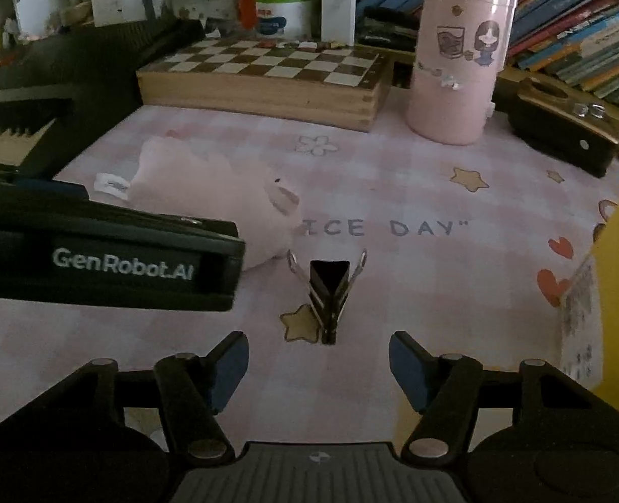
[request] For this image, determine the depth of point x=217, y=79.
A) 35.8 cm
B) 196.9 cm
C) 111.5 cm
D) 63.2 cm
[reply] A
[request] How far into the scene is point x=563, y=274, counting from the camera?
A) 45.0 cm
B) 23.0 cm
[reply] B
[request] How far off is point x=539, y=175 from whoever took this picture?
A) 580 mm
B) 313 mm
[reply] B
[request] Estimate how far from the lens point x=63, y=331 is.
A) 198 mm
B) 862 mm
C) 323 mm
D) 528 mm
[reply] A
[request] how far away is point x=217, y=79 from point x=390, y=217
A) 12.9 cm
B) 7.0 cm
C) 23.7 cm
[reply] C
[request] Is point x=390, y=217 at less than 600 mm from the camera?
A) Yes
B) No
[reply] A
